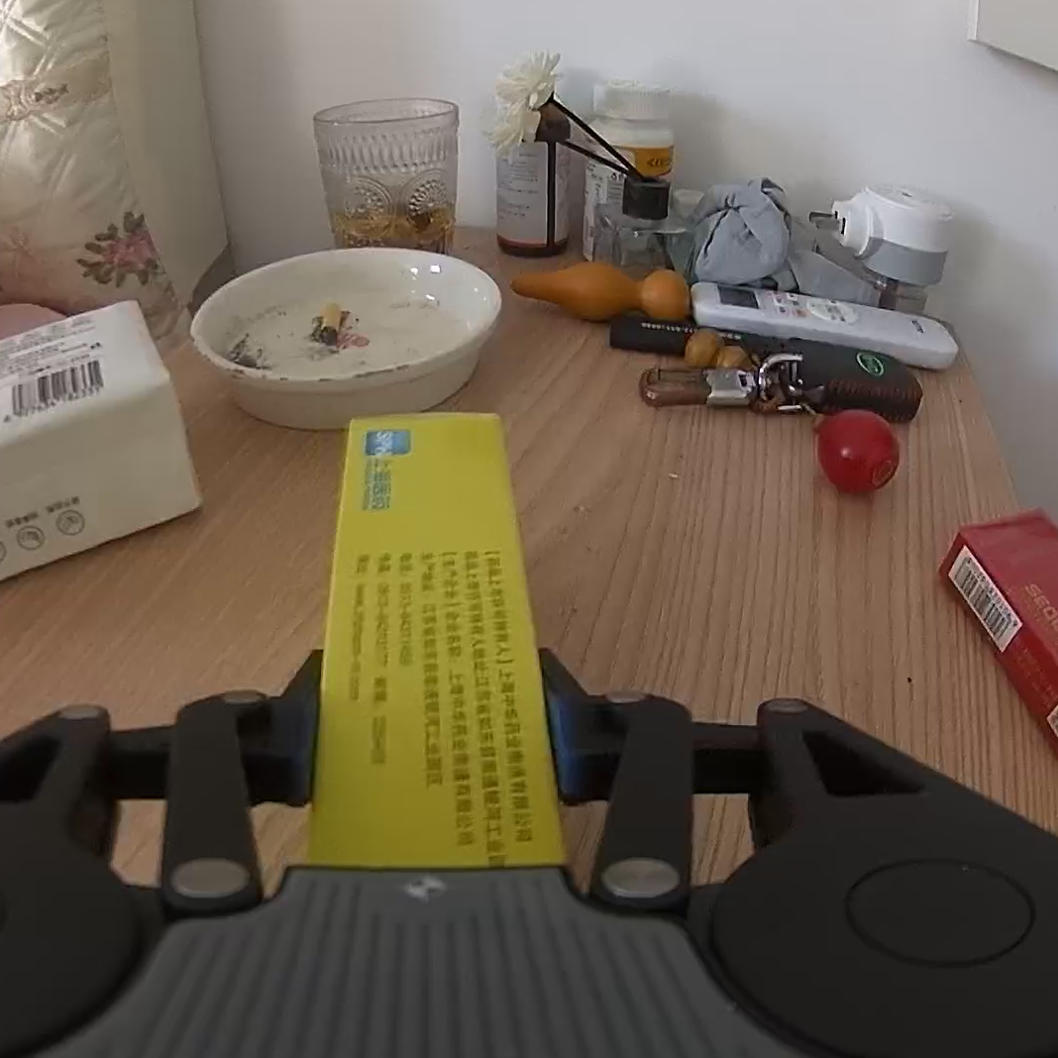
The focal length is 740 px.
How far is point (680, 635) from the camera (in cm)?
19.4
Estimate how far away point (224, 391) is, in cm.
30.8
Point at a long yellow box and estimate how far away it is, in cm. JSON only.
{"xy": [434, 760], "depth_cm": 10.2}
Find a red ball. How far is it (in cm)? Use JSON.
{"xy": [858, 447], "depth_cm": 22.5}
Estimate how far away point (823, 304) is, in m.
0.320
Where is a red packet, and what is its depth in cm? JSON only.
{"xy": [1028, 626], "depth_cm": 15.6}
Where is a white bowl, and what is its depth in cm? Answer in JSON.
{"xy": [412, 367], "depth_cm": 26.4}
